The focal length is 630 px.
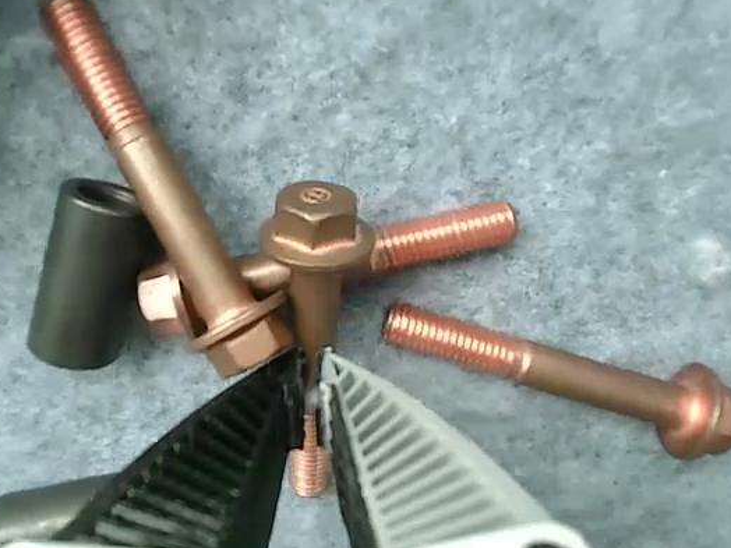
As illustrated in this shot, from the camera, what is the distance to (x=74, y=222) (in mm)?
113

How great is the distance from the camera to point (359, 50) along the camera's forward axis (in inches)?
4.74

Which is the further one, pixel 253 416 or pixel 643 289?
pixel 643 289

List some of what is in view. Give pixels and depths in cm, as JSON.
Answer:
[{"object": "shiny copper bolt", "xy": [315, 236], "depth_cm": 10.5}]

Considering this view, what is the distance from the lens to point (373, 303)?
0.137 meters

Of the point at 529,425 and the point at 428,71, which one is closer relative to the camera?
the point at 428,71

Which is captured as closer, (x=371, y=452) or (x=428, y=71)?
(x=371, y=452)

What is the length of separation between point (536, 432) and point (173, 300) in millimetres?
87

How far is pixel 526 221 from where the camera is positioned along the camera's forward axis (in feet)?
0.431

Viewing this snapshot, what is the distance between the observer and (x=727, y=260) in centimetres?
13.4

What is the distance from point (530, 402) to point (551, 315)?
0.021 m

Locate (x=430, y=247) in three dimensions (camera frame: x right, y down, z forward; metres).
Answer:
(0.013, -0.005, 0.124)

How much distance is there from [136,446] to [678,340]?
125 millimetres

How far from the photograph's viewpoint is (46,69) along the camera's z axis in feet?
0.395

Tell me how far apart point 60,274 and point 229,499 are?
5.8 centimetres

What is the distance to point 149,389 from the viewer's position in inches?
5.60

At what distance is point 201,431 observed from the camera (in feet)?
0.331

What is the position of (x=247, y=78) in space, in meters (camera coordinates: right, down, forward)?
(-0.023, -0.038, 0.122)
